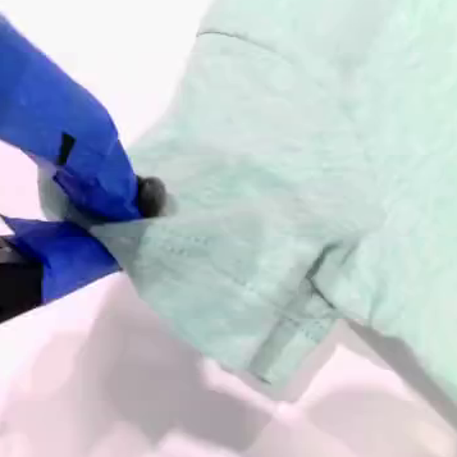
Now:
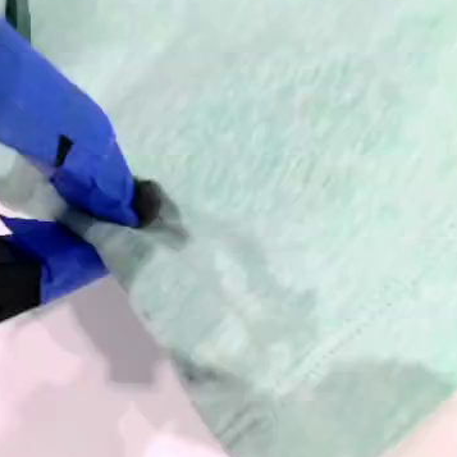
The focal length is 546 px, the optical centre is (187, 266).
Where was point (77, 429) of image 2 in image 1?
out of view
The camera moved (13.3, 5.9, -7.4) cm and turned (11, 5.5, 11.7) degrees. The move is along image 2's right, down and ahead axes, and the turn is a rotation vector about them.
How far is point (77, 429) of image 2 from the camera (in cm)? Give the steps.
In image 1: out of view, so can't triangulate
Estimated depth ≈ 15.3 cm
